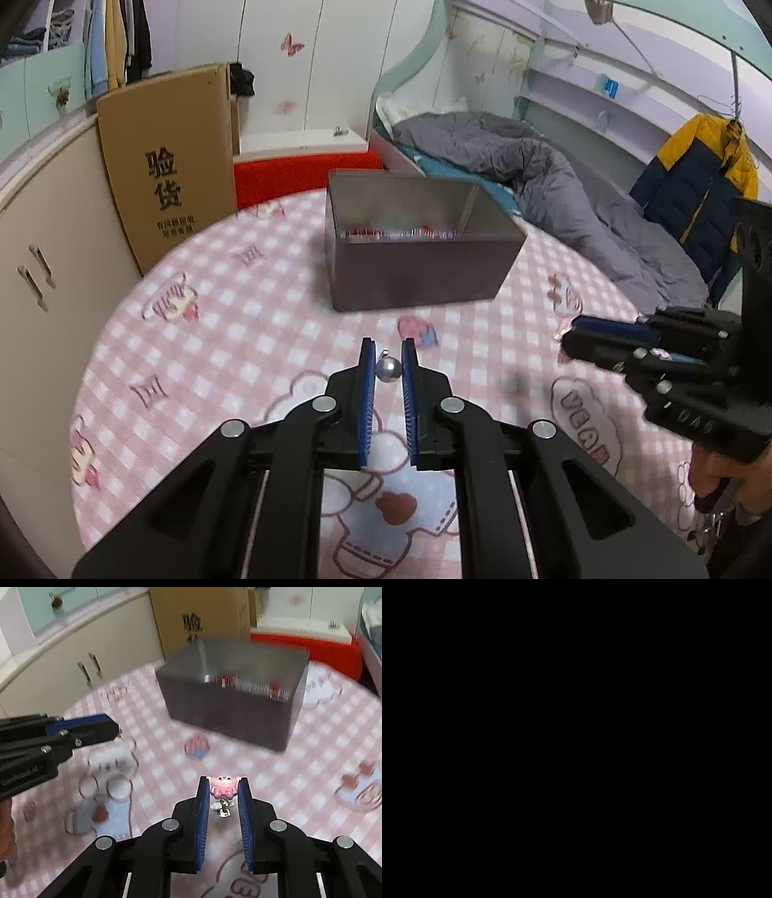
(1) Need to know the nearer one: the surface at (x=304, y=890) or the pink bow charm at (x=222, y=786).
Solution: the surface at (x=304, y=890)
(2) i need the depth for the surface at (x=230, y=829)
In centimetres, please.
Solution: 16.6 cm
(3) Quick one: depth of the surface at (x=300, y=624)? In centimetres, please.
Solution: 119.0 cm
(4) Would you say the surface at (x=44, y=655) lies more than 100 cm from where the camera is? Reply YES or NO.
Solution: NO
